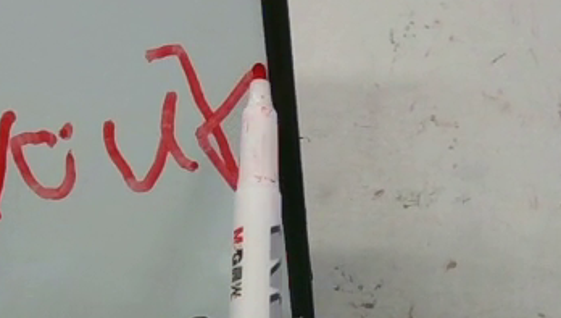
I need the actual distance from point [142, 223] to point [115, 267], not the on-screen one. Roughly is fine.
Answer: 15mm
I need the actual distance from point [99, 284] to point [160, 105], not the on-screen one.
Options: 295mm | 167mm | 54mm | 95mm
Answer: 54mm
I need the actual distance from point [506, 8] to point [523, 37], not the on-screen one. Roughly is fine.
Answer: 19mm
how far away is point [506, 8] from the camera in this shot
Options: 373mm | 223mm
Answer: 373mm
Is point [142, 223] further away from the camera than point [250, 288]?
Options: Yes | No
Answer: Yes
